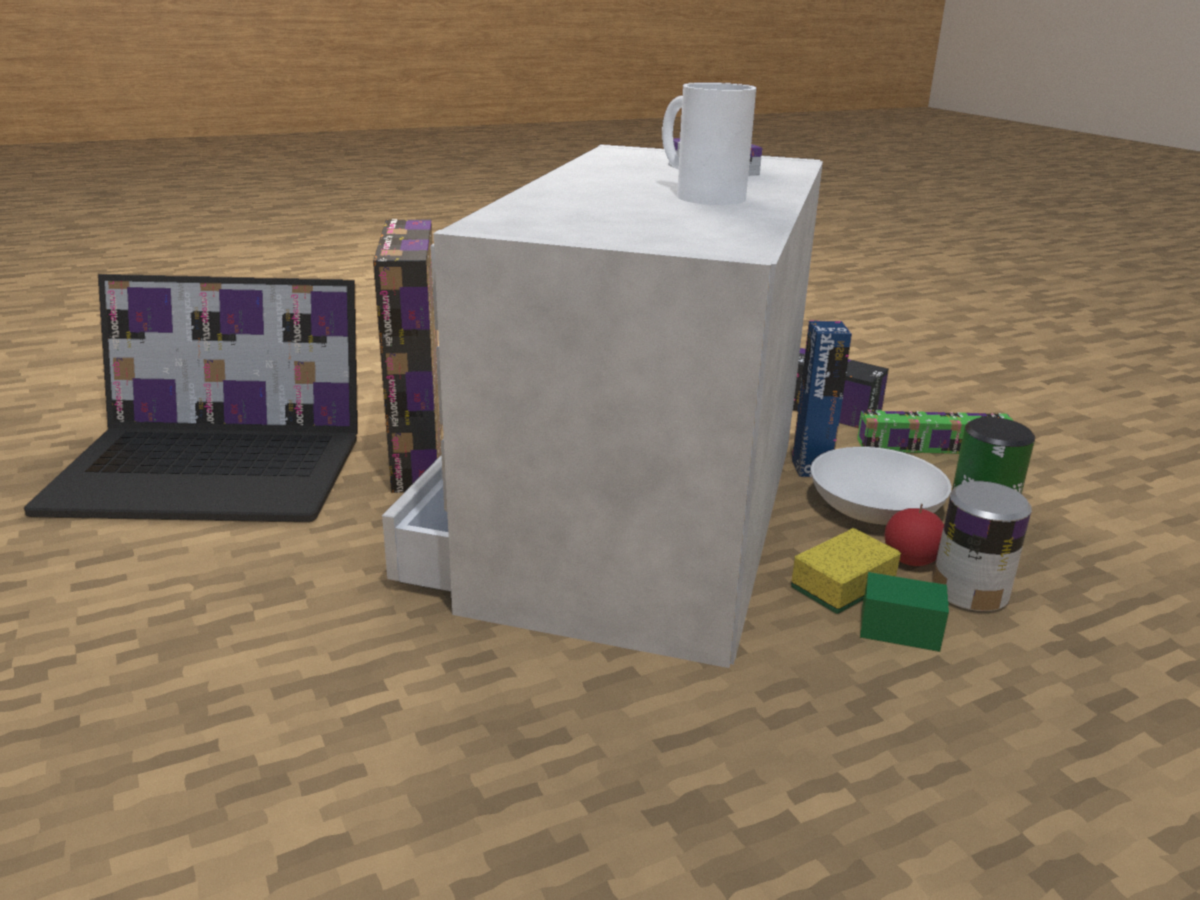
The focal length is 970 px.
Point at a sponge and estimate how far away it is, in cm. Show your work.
Location: (842, 569)
Edge pixels: (801, 592), (891, 547)
Size in pixels = sqrt((891 - 801)^2 + (592 - 547)^2) = 101 px
Real size ≈ 10.5 cm
Depth = focal length * real size / size in pixels = 970 * 10.5 / 101 = 100.8 cm
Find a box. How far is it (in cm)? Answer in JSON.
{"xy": [820, 392], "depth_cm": 115.5}
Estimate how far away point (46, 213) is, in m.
2.373
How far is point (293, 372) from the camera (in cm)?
124.6
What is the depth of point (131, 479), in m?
1.131
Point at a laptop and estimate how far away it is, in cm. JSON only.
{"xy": [217, 401], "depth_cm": 125.1}
